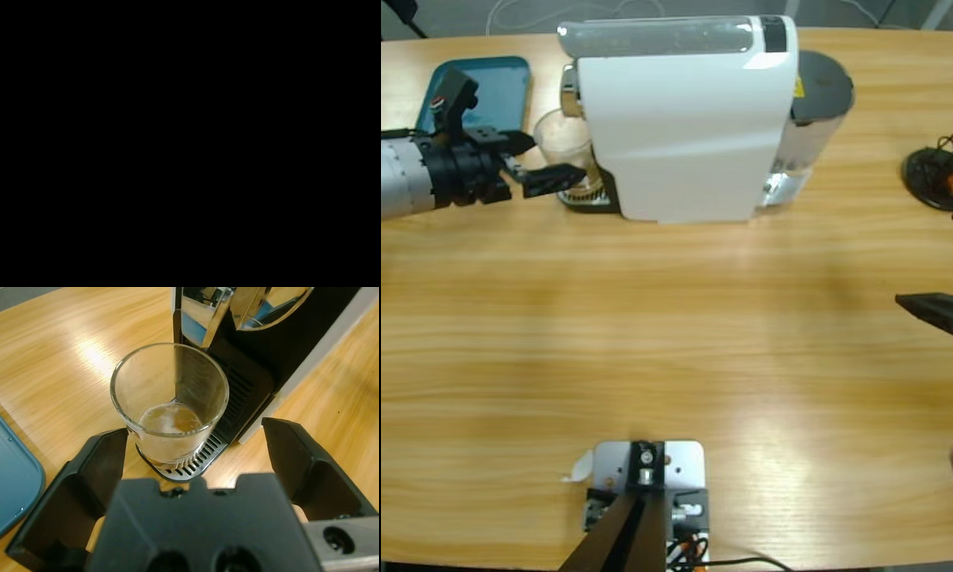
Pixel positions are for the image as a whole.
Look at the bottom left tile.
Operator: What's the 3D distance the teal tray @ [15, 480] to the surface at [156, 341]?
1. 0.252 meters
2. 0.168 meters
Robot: 1.
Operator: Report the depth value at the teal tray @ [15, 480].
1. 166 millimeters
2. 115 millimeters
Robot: 1.
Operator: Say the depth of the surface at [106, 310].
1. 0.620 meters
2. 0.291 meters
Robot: 2.
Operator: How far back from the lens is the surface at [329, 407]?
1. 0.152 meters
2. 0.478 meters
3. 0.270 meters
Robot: 3.
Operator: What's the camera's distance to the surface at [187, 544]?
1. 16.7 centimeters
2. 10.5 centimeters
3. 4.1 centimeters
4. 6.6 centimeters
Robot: 3.
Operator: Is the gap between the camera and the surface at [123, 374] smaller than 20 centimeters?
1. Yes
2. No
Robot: 1.
